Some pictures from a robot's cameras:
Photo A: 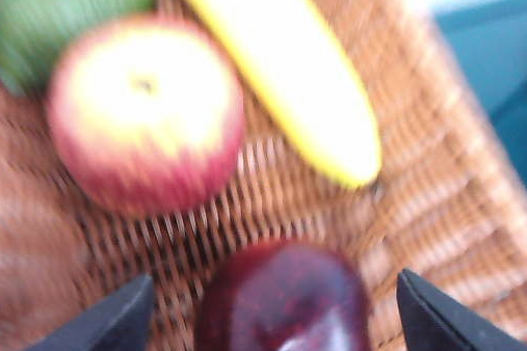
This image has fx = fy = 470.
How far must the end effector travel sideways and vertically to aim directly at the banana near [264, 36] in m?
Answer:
0.006 meters to the left, 0.055 meters up
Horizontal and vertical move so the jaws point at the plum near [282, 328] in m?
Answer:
0.001 meters to the right, 0.022 meters down
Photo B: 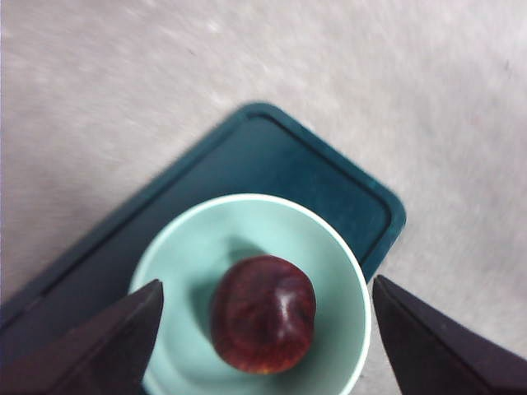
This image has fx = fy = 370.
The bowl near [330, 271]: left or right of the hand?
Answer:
right
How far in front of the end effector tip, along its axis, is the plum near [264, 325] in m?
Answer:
roughly 0.050 meters
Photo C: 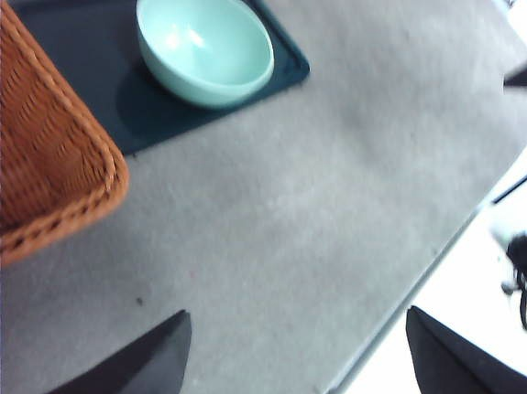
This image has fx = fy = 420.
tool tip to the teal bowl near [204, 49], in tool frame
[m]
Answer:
0.098 meters to the left, 0.086 meters up, 0.353 meters forward
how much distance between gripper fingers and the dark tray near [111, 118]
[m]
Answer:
roughly 0.297 meters
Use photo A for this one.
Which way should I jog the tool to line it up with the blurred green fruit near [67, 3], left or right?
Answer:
left
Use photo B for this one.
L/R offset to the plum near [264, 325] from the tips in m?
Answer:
0.004 meters to the left
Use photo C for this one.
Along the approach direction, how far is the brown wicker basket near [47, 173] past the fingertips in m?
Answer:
roughly 0.185 meters
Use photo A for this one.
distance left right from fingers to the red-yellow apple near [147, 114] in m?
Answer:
0.043 meters to the left
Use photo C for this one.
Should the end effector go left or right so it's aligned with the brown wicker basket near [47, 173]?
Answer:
left
